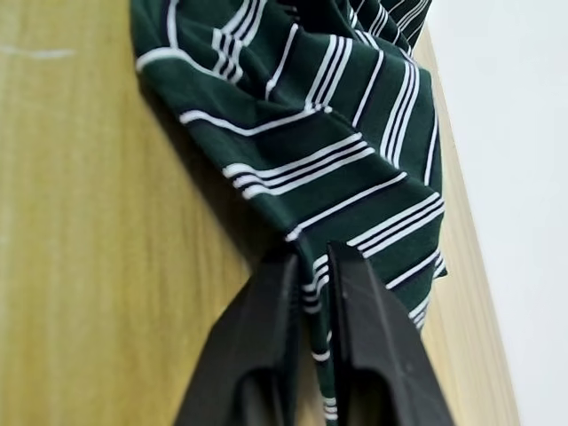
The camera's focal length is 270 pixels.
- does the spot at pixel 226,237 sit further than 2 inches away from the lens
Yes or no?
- Yes
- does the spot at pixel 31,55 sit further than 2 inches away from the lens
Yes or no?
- Yes
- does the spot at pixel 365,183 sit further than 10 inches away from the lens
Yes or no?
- No
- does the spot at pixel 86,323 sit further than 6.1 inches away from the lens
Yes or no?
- No
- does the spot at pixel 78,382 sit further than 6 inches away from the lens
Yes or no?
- No
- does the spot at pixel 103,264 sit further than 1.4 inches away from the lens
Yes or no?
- Yes
